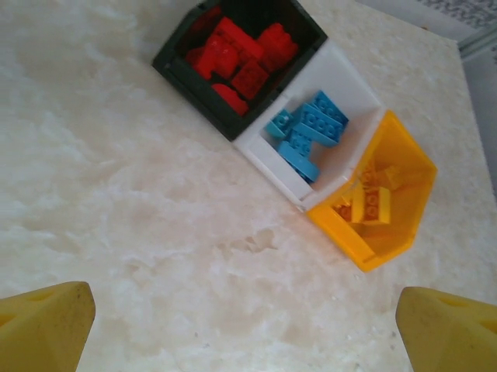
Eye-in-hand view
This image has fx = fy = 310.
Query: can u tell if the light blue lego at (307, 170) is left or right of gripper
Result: right
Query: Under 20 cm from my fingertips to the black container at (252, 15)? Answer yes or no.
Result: no
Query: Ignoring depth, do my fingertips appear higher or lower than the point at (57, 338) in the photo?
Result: higher
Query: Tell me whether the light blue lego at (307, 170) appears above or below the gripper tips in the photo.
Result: above
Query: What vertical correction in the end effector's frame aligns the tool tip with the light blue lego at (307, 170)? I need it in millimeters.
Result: down 74 mm
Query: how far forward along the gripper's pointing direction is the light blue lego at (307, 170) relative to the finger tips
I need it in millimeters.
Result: 281 mm
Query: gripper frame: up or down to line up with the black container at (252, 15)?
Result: up
